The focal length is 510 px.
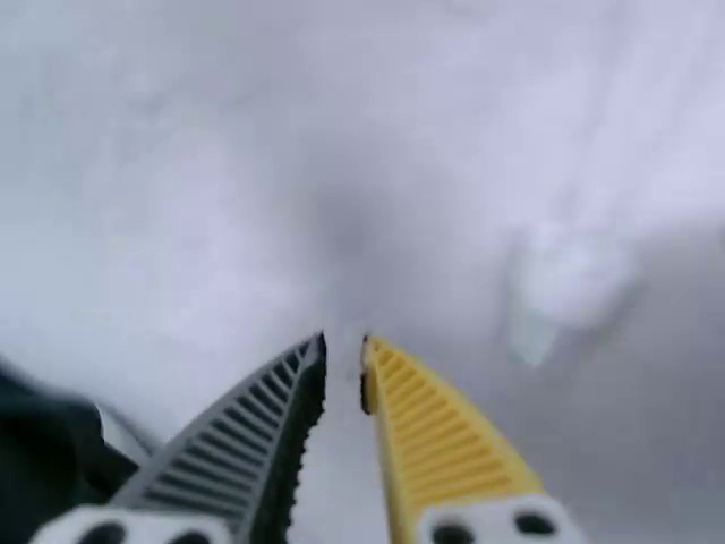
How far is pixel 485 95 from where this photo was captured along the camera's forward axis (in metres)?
0.132

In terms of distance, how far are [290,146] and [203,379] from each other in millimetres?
133

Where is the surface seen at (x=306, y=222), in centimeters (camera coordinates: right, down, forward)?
(-1.9, -1.8, 17.6)

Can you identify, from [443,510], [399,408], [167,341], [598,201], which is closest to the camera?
[443,510]

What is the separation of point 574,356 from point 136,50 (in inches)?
6.77

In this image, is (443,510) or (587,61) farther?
(587,61)

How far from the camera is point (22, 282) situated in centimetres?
27.7

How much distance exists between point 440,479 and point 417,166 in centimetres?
9.1

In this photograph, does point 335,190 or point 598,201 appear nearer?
point 598,201

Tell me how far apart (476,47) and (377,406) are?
91 mm

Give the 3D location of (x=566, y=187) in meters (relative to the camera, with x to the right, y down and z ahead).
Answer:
(0.054, -0.022, 0.134)

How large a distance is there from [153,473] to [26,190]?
0.204 meters

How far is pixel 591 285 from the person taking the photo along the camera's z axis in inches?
5.53

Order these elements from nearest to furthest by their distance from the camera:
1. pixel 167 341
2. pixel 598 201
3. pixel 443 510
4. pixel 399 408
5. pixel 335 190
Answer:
1. pixel 443 510
2. pixel 399 408
3. pixel 598 201
4. pixel 335 190
5. pixel 167 341

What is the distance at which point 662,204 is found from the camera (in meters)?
0.126

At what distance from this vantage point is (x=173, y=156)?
188 mm

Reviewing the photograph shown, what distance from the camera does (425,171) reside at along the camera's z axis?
14.9cm

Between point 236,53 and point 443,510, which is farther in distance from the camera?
point 236,53

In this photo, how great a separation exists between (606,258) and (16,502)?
342mm

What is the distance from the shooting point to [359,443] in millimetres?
217

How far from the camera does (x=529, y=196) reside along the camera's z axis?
140 mm

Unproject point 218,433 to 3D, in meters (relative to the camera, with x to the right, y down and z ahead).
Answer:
(-0.027, 0.030, 0.096)

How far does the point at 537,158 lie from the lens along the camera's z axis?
13.4 centimetres
